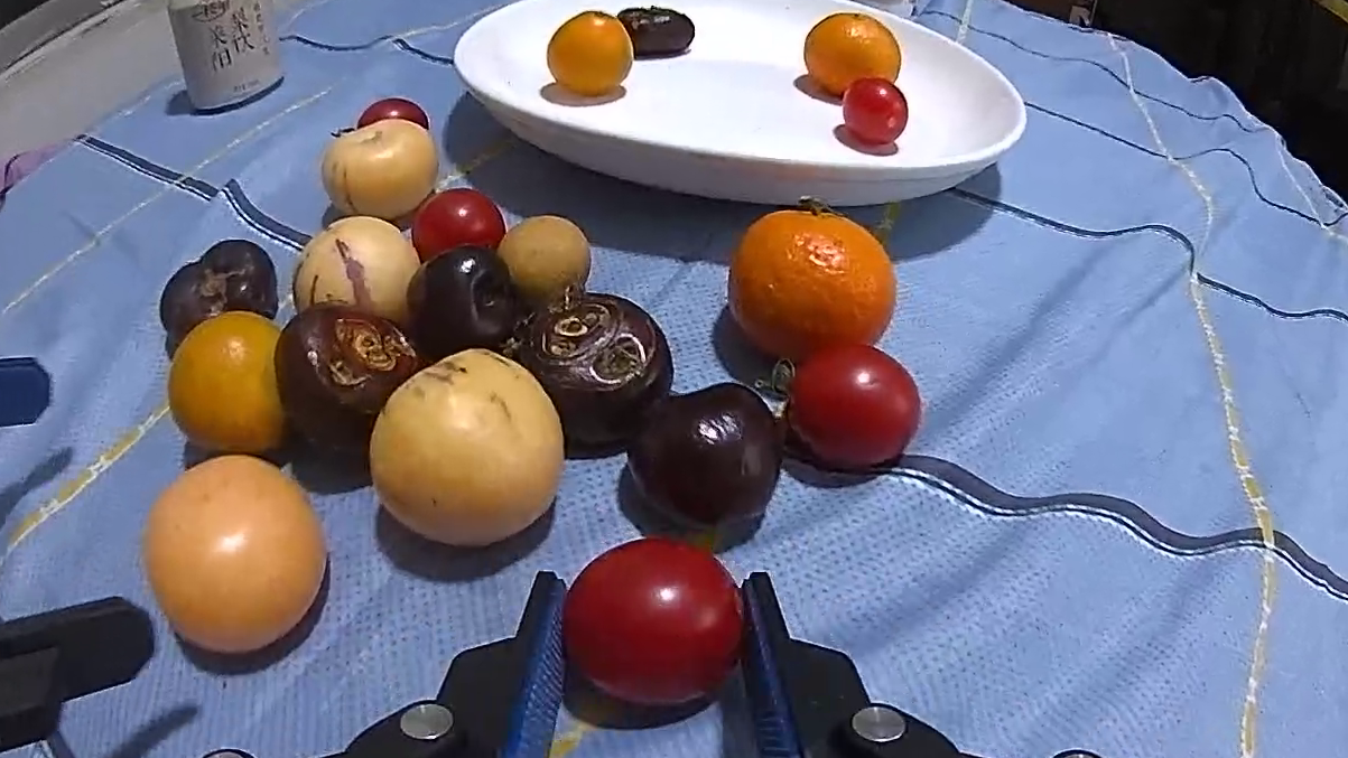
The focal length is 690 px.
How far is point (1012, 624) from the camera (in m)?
0.133
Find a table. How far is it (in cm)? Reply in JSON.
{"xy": [1100, 441], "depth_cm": 17.0}
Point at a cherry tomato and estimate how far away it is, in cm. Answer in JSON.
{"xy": [654, 620], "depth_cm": 10.6}
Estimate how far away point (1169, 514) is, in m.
0.152
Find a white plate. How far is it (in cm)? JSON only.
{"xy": [742, 161], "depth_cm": 19.3}
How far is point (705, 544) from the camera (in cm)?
14.8
